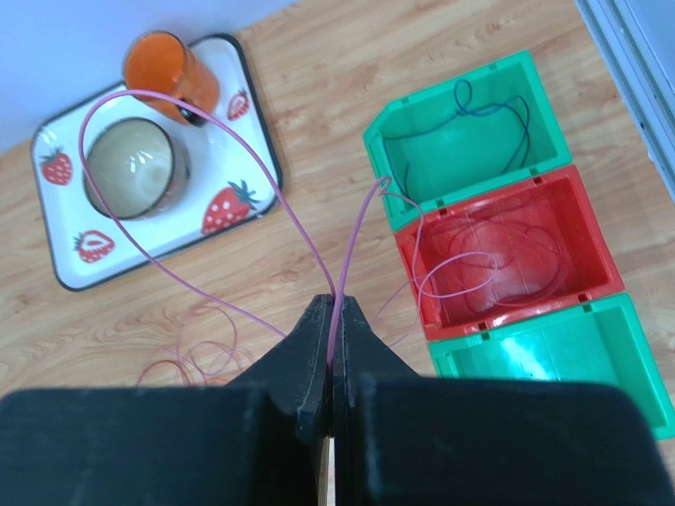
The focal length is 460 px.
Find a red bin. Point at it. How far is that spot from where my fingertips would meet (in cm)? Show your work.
Where the fingertips would meet: pixel (329, 303), depth ≈ 14.9 cm
Red bin: pixel (598, 237), depth ≈ 39.5 cm
Forward = object depth - fingertip depth = 39.5 - 14.9 = 24.6 cm
Right of the fingertips ≈ 23.4 cm
Down from the fingertips ≈ -2.9 cm
Distance = sqrt(forward^2 + right^2 + down^2) = sqrt(24.6^2 + 23.4^2 + (-2.9)^2) = 34.1 cm
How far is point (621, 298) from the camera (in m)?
0.384
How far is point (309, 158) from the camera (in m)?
0.563
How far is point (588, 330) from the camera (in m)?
0.455
